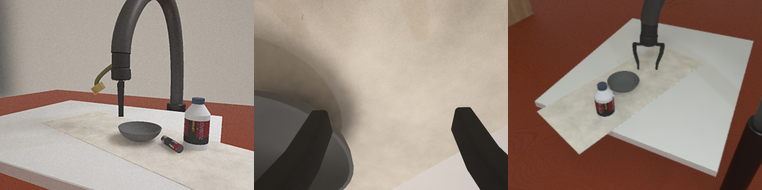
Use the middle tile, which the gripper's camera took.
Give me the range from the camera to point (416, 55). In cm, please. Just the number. 12.2
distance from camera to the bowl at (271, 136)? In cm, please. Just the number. 16.9
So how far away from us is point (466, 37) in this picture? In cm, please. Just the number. 11.3
